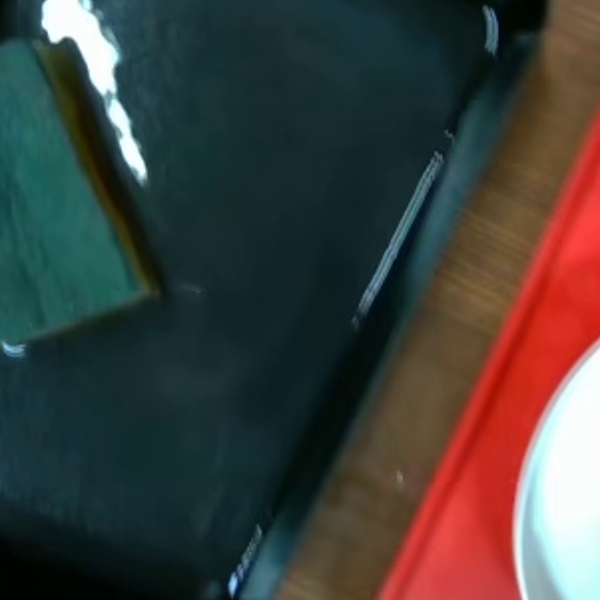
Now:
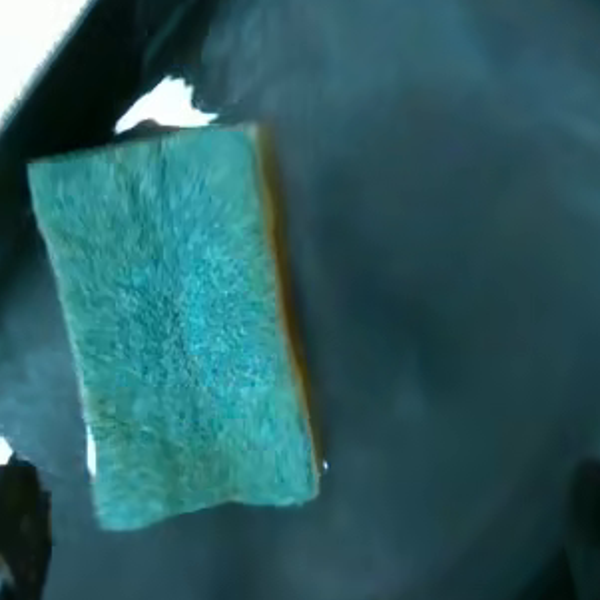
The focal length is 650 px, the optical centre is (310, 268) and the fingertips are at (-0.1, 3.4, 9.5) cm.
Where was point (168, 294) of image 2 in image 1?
[7, 171]
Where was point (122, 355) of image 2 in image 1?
out of view
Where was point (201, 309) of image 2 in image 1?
[32, 177]
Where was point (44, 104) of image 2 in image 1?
out of view
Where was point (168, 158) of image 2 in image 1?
out of view
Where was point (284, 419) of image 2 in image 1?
[103, 240]
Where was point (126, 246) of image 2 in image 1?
out of view
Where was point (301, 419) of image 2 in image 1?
[117, 238]
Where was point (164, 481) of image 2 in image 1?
[28, 301]
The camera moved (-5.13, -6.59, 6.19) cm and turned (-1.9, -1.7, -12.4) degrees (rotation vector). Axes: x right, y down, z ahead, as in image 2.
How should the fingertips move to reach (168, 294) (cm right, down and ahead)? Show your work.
In image 1: (7, 171)
Lens distortion: small
Corrected for the turn = (7, 171) rotated by (1.9, 1.7, 12.4) degrees = (58, 90)
Parallax in y = 90 - 294 = -204 px
Pixels from centre = 90 - 268 = -178 px
Depth = (focal length * move down - pixels from centre * move ahead) / parallax = (650 * (-6.59) - (-178) * 6.19) / (-204) = (-4283.5 - (-1101.82)) / (-204) = -3181.68 / (-204) = 15.6 cm
Right of the camera = (x - centre x) * depth / focal length = (168 - 310) * 15.6 / 650 = -3.4 cm
Down from the camera = (y - centre y) * depth / focal length = (294 - 268) * 15.6 / 650 = 0.6 cm
From the fingertips = (right, down, depth) - fingertips = (-3.4, 0.6, 15.6) - (-0.1, 3.4, 9.5) = (-3.3, -2.8, 6.1) cm
Would closing now pinch that exact spot? no
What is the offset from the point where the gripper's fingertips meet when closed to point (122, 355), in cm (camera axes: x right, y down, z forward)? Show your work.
In image 1: out of view, so can't triangulate
Depth by eye: about 15.1 cm
Right of the camera = (x - centre x) * depth / focal length = (122 - 310) * 15.1 / 650 = -4.4 cm
Down from the camera = (y - centre y) * depth / focal length = (355 - 268) * 15.1 / 650 = 2.0 cm
From the fingertips = (right, down, depth) - fingertips = (-4.4, 2.0, 15.1) - (-0.1, 3.4, 9.5) = (-4.3, -1.4, 5.6) cm
Would closing now pinch that exact spot? no
